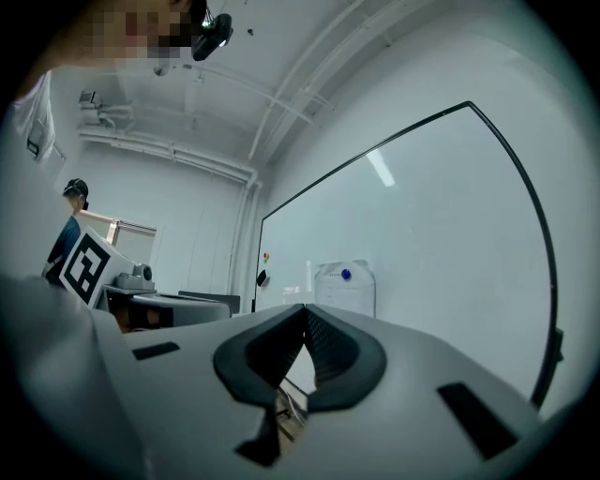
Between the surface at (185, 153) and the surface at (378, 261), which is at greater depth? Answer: surface at (185, 153)
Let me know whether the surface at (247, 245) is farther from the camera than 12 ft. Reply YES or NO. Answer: NO
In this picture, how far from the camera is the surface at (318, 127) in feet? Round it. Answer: 5
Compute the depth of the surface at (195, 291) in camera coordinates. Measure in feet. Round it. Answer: 5
